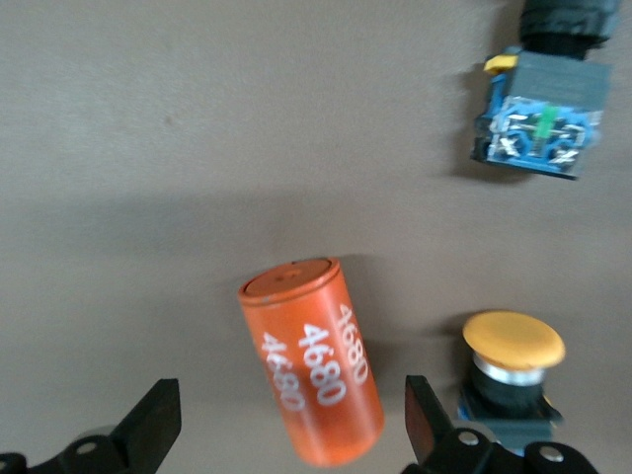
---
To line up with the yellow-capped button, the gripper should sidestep right.
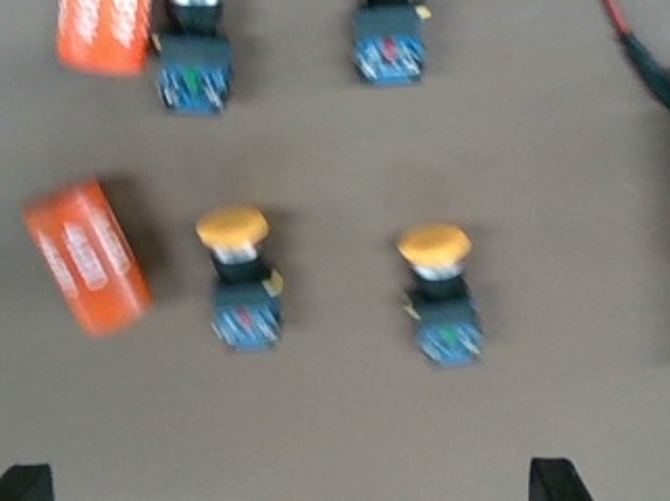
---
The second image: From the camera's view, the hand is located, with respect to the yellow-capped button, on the left.
